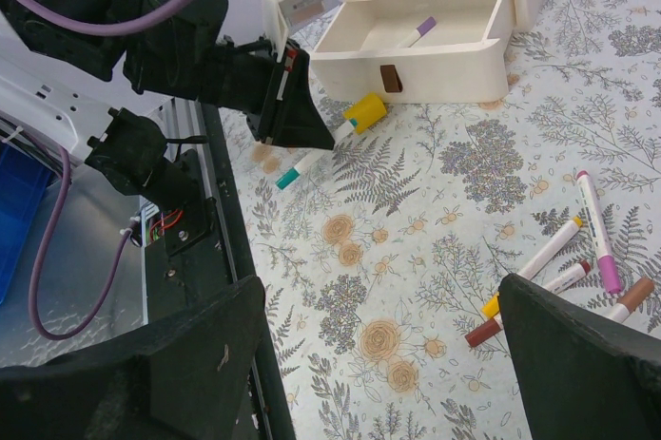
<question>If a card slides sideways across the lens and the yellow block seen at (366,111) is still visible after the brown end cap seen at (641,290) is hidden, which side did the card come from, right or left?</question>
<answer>right</answer>
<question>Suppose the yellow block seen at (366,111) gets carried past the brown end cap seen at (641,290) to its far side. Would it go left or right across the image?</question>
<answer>right</answer>
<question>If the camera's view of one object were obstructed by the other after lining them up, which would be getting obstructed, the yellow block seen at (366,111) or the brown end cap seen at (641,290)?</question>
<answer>the yellow block</answer>
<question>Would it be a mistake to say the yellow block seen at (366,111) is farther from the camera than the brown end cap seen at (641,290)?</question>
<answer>no</answer>
